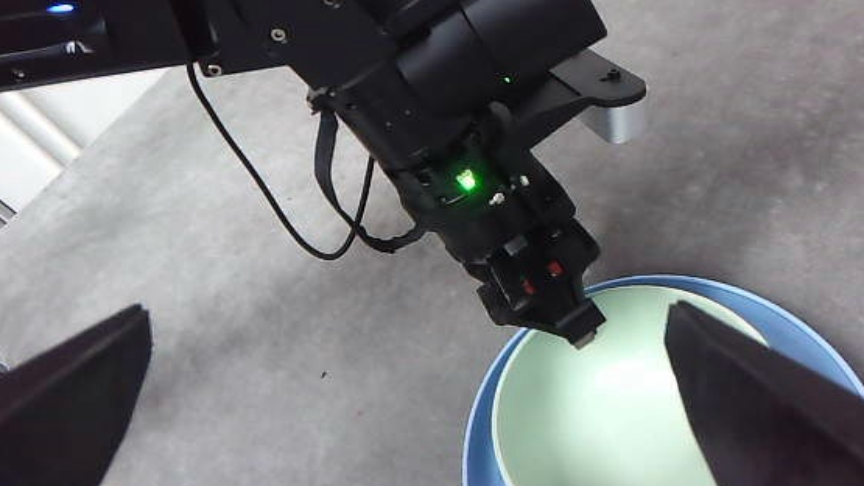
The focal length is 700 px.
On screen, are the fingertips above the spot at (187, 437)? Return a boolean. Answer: True.
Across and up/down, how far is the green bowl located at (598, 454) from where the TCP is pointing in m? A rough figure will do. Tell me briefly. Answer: About 0.10 m right and 0.20 m down.
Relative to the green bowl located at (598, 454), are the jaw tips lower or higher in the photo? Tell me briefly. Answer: The jaw tips are higher in the photo.
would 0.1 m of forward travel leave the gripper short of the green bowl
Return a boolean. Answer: True
